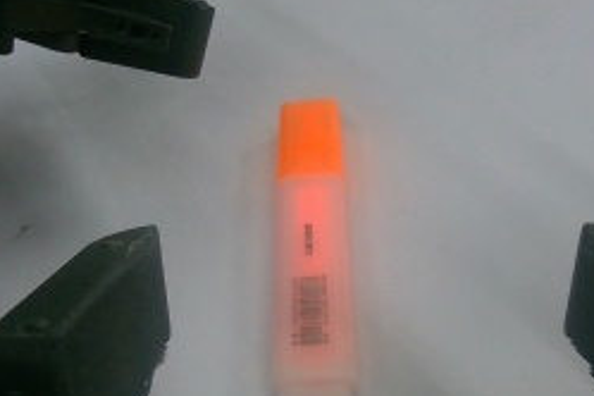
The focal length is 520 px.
1. Trimming the image upward from its lower edge, which of the solid orange cap located at (308, 118) or the orange highlighter located at (316, 351) is the first to be trimmed off?
[A] the solid orange cap [B] the orange highlighter
[B]
2. With y measured downward from the top of the image, whose center has the lower y number, the orange highlighter located at (316, 351) or the solid orange cap located at (308, 118)?
[A] the orange highlighter [B] the solid orange cap
[B]
